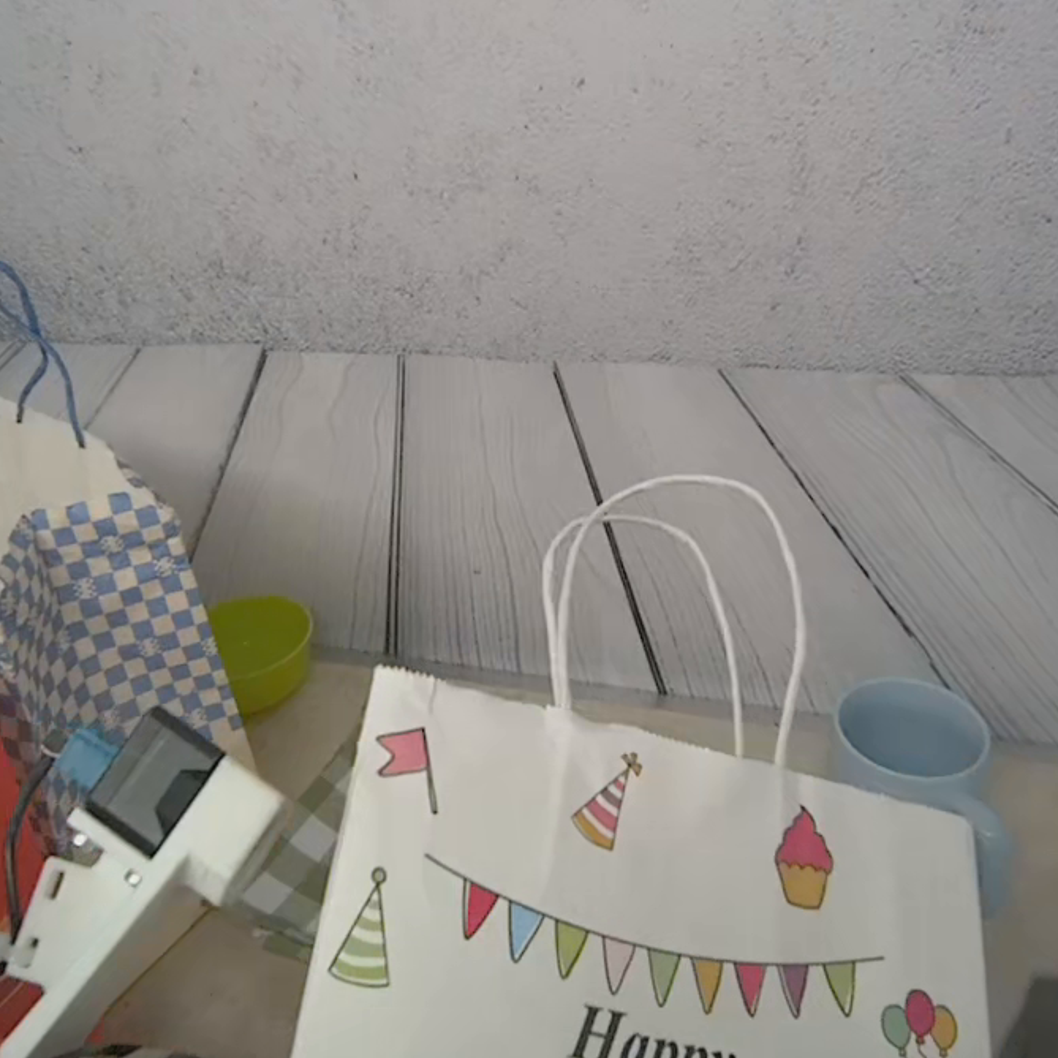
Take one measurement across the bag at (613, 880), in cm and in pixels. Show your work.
True span ≈ 18.1 cm
Edges: (329, 880), (976, 880)
Apparent span = 976 − 329 = 647 px
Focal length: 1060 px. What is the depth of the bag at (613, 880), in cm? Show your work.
Distance from the camera = focal length × true span / apparent span = 1060 × 18.1 / 647 = 29.7 cm
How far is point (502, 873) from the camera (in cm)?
28.0
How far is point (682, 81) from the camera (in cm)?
66.8
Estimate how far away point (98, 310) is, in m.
0.876
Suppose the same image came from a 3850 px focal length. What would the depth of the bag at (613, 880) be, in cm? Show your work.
Distance from the camera = focal length × true span / apparent span = 3850 × 18.1 / 647 = 107.7 cm
